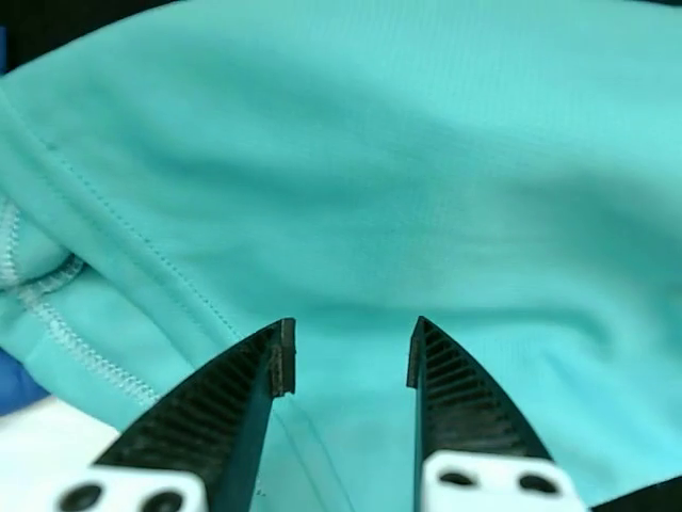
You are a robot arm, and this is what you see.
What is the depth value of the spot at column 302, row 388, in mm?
174mm
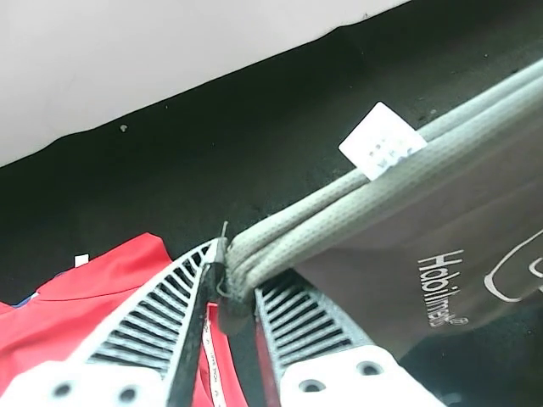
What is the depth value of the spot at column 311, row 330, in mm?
90mm
